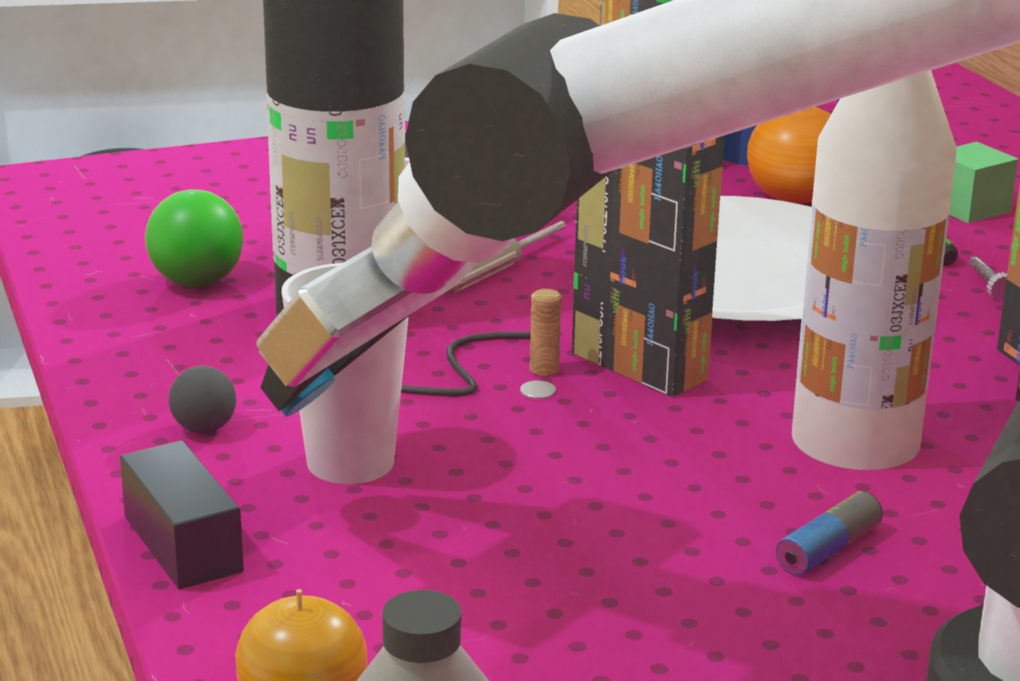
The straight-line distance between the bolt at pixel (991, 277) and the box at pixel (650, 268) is 29.1 cm.
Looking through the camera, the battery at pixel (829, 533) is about 102.4 cm away.
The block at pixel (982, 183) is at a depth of 145.6 cm.
